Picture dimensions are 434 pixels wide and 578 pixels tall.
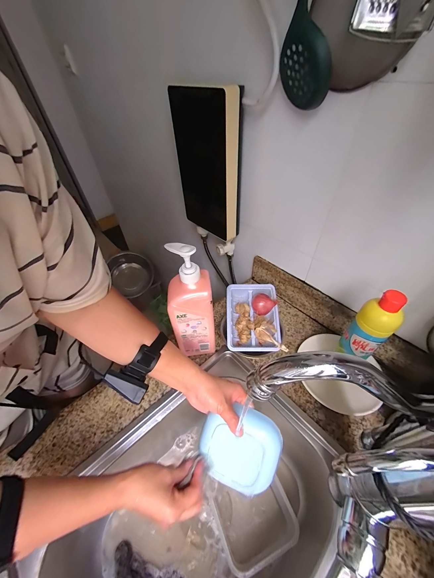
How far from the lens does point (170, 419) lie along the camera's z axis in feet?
1.85

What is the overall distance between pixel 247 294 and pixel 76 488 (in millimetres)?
451

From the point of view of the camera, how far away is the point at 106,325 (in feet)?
1.11

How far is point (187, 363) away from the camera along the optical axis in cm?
38.1

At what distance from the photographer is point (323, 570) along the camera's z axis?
0.30 m

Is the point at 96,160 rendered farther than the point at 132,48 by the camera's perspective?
Yes

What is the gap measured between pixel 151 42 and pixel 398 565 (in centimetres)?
135.2

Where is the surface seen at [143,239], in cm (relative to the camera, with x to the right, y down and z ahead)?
(-49.7, -33.6, 149.0)

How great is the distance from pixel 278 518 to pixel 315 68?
2.529ft

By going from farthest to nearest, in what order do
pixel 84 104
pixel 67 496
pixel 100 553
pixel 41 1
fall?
pixel 84 104
pixel 41 1
pixel 100 553
pixel 67 496

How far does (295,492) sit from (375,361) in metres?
0.32

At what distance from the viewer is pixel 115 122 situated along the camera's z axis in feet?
3.50

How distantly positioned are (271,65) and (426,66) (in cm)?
22.6

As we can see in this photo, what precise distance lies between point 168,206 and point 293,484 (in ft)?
4.15

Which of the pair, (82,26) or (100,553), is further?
(82,26)

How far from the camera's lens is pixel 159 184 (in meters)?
1.18

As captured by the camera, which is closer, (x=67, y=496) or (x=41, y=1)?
(x=67, y=496)

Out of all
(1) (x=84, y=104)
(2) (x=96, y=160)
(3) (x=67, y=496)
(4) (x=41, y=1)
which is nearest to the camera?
(3) (x=67, y=496)

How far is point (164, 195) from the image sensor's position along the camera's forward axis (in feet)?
4.00

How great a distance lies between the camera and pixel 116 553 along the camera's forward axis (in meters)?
0.42

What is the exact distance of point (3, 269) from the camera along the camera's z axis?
20.6cm

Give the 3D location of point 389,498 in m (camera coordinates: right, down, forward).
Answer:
(0.159, 0.193, 0.204)

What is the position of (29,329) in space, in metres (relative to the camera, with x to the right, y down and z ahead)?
(-0.308, 0.067, 0.363)
